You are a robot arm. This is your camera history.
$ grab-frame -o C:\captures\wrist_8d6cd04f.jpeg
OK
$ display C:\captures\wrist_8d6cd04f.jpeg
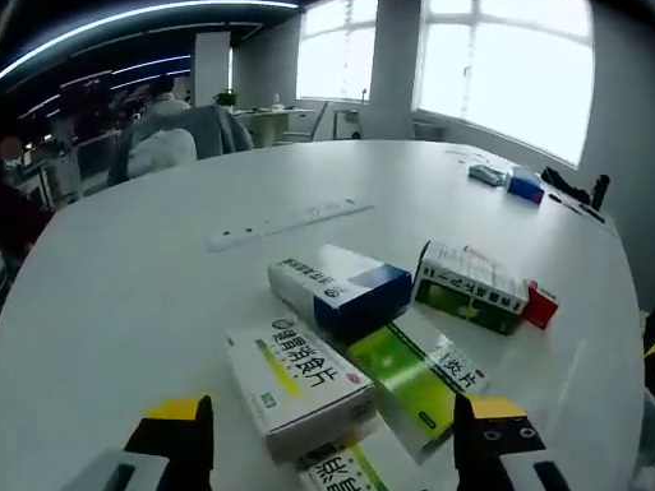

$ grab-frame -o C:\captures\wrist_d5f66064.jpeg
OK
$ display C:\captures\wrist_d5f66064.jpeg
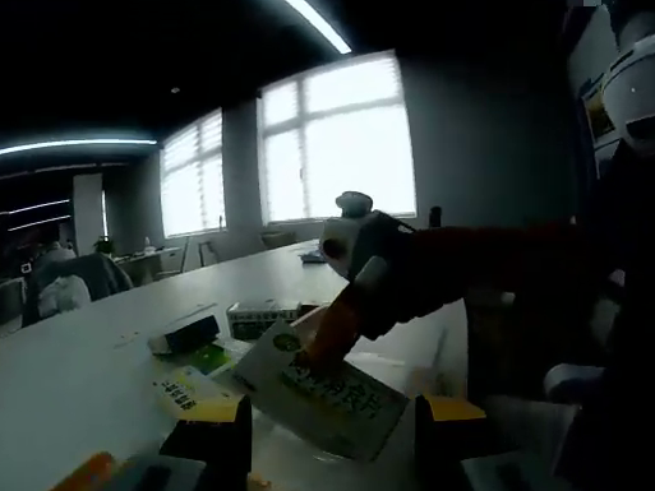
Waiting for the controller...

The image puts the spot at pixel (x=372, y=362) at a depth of 32cm.
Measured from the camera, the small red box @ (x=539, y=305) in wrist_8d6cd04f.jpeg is 24cm away.
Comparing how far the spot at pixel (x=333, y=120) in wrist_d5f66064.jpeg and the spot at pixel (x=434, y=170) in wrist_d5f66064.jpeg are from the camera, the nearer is the spot at pixel (x=434, y=170) in wrist_d5f66064.jpeg.
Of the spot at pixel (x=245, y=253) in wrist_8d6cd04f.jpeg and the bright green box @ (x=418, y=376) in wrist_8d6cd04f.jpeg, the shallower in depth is the bright green box @ (x=418, y=376) in wrist_8d6cd04f.jpeg.
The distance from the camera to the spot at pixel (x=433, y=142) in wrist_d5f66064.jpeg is 212cm.
